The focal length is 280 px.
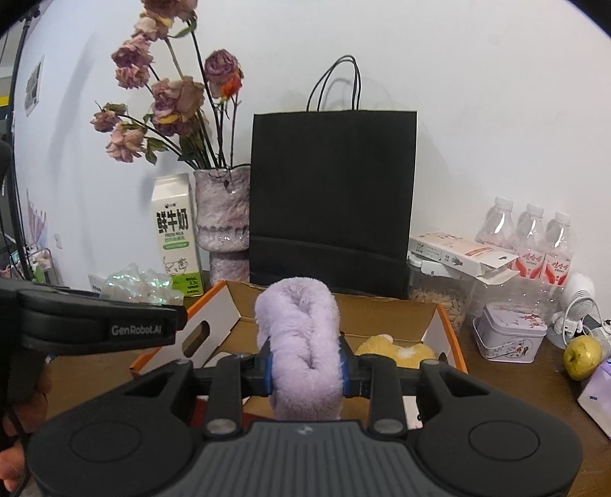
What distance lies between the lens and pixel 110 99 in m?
0.611

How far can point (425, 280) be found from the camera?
39.0 cm

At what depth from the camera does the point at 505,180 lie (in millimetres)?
368

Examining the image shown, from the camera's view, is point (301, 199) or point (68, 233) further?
point (68, 233)

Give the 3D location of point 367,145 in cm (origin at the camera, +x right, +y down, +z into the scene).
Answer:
(8.0, -17.0, 33.8)

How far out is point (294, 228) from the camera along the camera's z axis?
42.6cm

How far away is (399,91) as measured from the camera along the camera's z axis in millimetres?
382

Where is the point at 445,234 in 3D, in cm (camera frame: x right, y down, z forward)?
(22.6, -6.7, 41.8)

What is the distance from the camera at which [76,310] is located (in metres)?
0.074

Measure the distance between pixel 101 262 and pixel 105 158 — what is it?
1.373ft

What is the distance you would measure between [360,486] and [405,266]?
36.2 centimetres

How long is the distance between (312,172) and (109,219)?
31.27 inches

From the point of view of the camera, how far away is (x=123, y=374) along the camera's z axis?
31.3 cm

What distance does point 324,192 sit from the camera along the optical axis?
0.388 meters

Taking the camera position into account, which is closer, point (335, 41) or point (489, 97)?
point (489, 97)

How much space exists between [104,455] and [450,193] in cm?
50.3

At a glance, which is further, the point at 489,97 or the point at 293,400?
the point at 489,97

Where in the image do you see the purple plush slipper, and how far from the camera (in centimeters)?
[302,337], 11.8 centimeters
